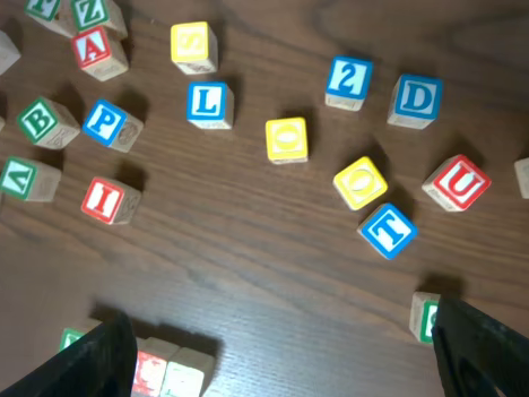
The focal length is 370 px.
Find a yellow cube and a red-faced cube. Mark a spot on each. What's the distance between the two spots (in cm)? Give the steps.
Yellow cube: at (361, 184), depth ~ 26.9 cm
Red-faced cube: at (456, 184), depth ~ 26.0 cm
Gap across the image ~ 6.6 cm
Depth gap = 26.9 - 26.0 = 0.9 cm
Total distance = sqrt(gap across the image**2 + depth gap**2) = sqrt(6.6**2 + 0.9**2) = 6.7 cm
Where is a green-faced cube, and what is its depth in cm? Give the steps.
Pixel: (49, 126)
Edge pixels: (31, 139), (67, 109)
Apparent span = sqrt((67 - 31)**2 + (139 - 109)**2) = 47 px
Physical span ~ 4.0 cm
Depth = focal length * physical span / apparent span = 370 * 4.0 / 47 = 31.5 cm
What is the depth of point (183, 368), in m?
0.281
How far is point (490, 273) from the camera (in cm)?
28.2
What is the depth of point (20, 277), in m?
0.334
